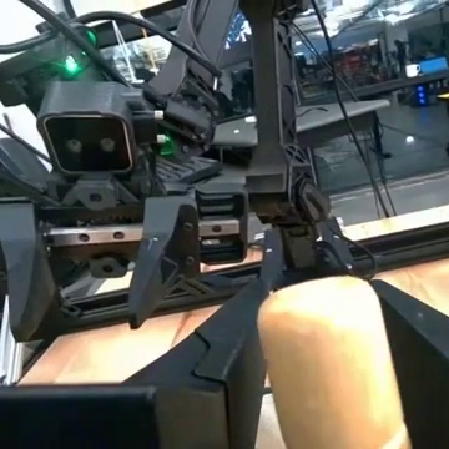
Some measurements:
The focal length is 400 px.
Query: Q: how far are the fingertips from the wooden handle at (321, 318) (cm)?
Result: 4.1
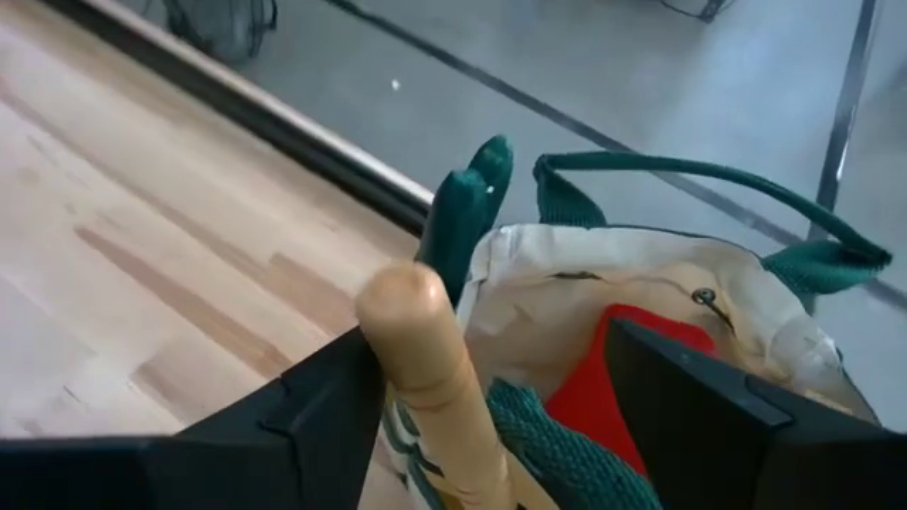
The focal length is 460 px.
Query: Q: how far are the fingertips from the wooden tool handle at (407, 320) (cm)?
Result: 3.5
